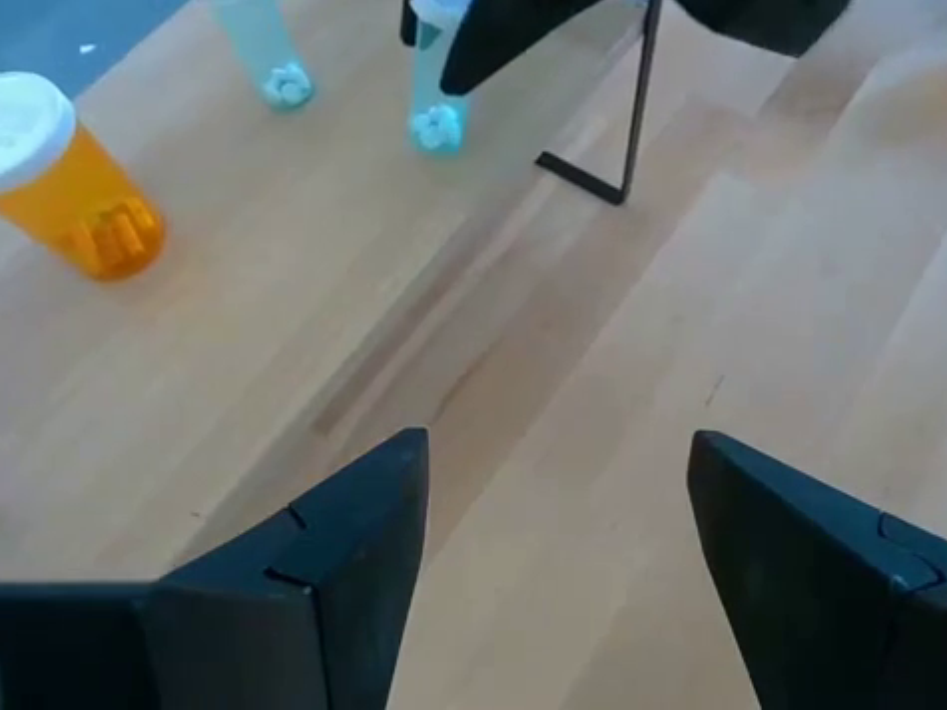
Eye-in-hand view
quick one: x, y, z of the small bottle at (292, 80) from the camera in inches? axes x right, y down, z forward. (-3.6, -4.7, 11.0)
